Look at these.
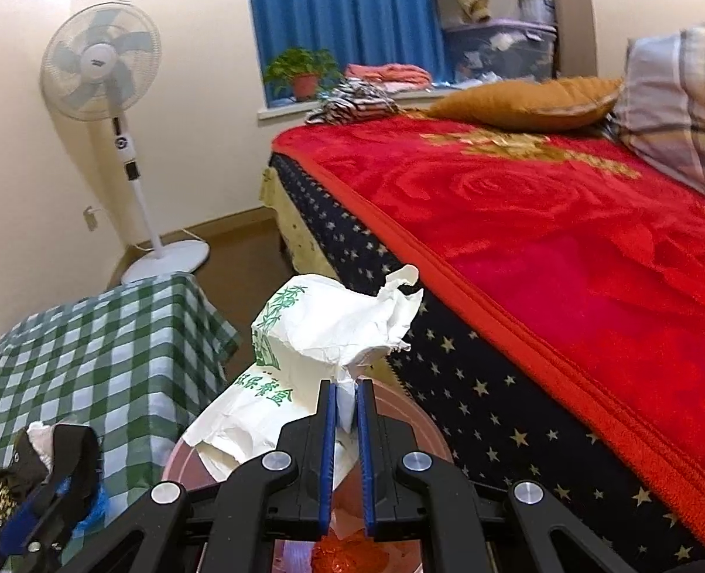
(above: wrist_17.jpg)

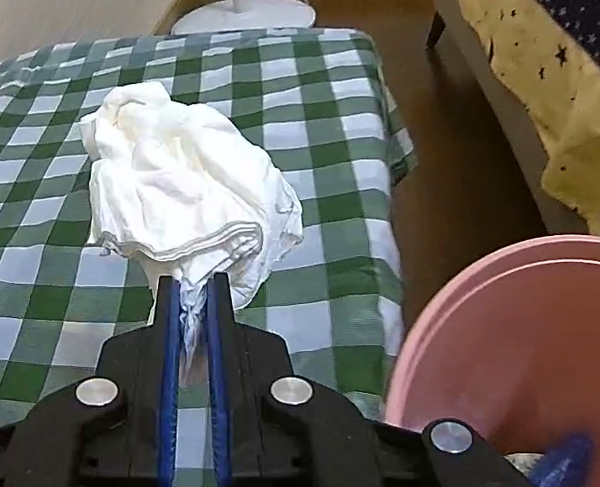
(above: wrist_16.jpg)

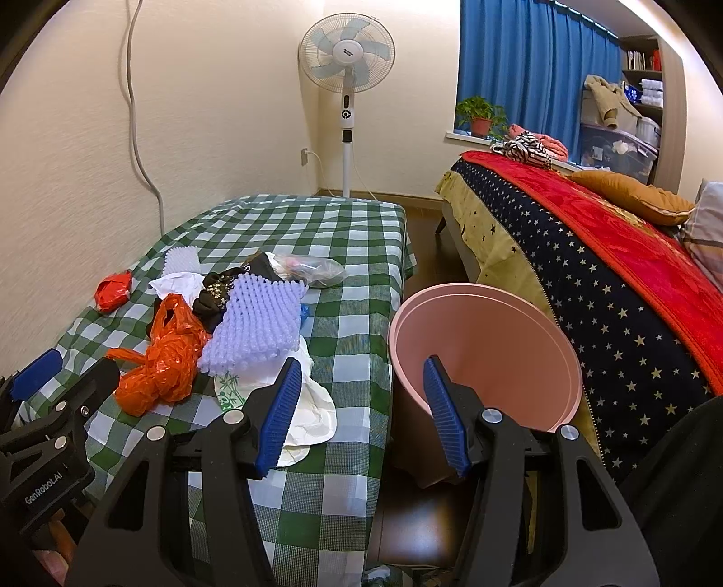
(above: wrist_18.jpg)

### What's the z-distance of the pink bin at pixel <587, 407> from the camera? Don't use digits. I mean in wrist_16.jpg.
one foot

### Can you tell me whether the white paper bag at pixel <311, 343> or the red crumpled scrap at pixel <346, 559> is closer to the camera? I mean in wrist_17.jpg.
the white paper bag

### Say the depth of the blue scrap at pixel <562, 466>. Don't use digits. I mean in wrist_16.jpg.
one foot

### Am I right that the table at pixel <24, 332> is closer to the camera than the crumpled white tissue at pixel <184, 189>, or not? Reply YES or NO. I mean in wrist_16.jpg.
NO

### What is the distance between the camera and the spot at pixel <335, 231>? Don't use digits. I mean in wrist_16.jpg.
one foot

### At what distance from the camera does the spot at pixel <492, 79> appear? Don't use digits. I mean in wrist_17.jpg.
six feet

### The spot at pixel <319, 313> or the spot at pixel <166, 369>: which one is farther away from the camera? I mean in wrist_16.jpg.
the spot at pixel <319, 313>

